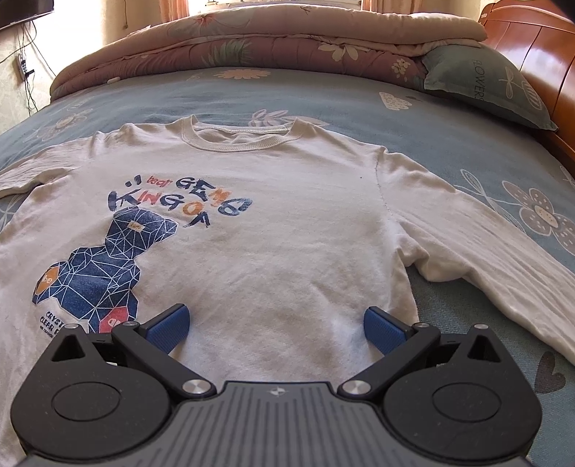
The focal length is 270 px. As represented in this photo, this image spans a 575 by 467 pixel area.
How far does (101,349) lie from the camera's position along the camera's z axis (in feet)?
0.230

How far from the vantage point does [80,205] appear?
21.8cm

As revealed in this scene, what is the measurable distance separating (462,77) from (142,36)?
1072 mm

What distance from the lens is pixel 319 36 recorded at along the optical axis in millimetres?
667

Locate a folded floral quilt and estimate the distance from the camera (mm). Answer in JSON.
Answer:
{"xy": [272, 40], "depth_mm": 683}

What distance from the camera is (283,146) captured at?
29.0cm

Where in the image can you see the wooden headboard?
(541, 50)

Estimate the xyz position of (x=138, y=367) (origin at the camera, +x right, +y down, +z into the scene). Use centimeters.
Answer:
(-4.4, 4.0, 6.5)

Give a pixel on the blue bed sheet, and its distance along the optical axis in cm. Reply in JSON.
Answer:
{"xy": [322, 93], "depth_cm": 48.3}

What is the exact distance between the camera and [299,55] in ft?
2.236

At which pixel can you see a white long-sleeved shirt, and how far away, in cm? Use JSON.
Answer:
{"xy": [279, 229], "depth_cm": 19.3}

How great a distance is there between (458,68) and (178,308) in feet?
2.539

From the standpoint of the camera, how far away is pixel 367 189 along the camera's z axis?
0.230 m

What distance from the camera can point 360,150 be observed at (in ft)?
0.940

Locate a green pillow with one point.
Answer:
[490,82]

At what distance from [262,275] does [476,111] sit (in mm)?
747

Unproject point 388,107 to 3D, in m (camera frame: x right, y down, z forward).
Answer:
(0.192, -0.239, 0.447)

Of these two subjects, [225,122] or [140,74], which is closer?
[225,122]

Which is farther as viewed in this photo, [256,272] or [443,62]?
[443,62]

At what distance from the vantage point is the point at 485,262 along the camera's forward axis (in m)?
0.168

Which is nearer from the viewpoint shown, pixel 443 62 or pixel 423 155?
pixel 423 155

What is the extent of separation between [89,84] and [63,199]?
1.058 m
